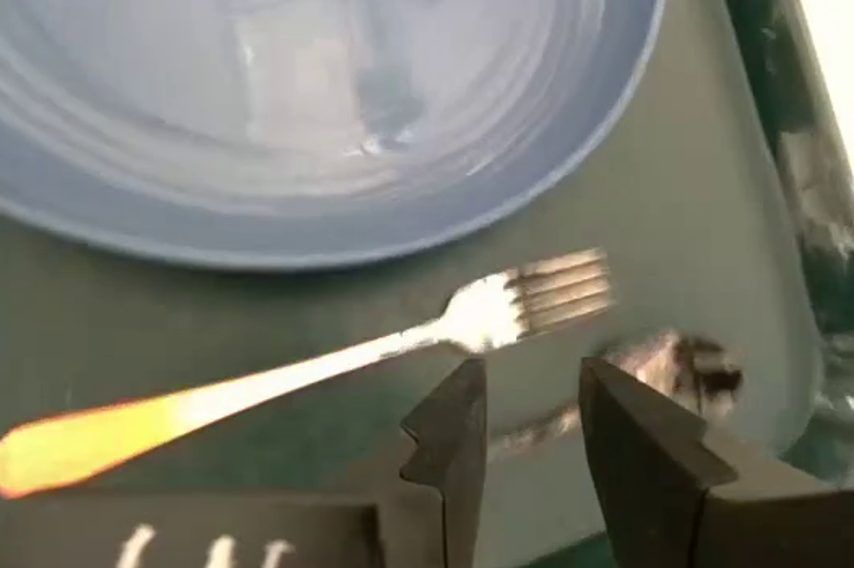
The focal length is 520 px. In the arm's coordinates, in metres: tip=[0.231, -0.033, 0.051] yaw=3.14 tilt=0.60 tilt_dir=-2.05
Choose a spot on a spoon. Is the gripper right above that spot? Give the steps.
Spoon: at (681, 370)
Spot straight below the gripper: (454, 375)
Offset right in the picture ~ 0.077 m
Offset up in the picture ~ 0.001 m
Picture right, in the arm's axes = (cos(yaw), sin(yaw)) = (cos(3.14), sin(3.14)) = (-1.000, 0.002)
Picture up, in the arm's axes = (-sin(yaw), cos(yaw)) = (-0.002, -1.000)
Move = offset right * picture right + offset up * picture up = 0.077 * (-1.000, 0.002) + 0.001 * (-0.002, -1.000) = (-0.077, -0.001) m
Target = tip + move = (0.231, -0.033) + (-0.077, -0.001) = (0.154, -0.034) m
Length of the move = sqrt((-0.077)**2 + (-0.001)**2) = 0.077 m
Lined up (within 0.02 m)? 0.077 >= 0.02, so no
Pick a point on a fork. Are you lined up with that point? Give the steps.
Fork: at (284, 375)
Spot straight below the gripper: (454, 375)
Offset right in the picture ~ -0.051 m
Offset up in the picture ~ 0.000 m
Picture right, in the arm's axes = (cos(yaw), sin(yaw)) = (cos(3.14), sin(3.14)) = (-1.000, 0.002)
Picture up, in the arm's axes = (-sin(yaw), cos(yaw)) = (-0.002, -1.000)
Move = offset right * picture right + offset up * picture up = -0.051 * (-1.000, 0.002) + 0.000 * (-0.002, -1.000) = (0.051, 0.000) m
Target = tip + move = (0.231, -0.033) + (0.051, 0.000) = (0.282, -0.033) m
Length of the move = sqrt(0.051**2 + 0.000**2) = 0.051 m
Lined up (within 0.02 m)? 0.051 >= 0.02, so no
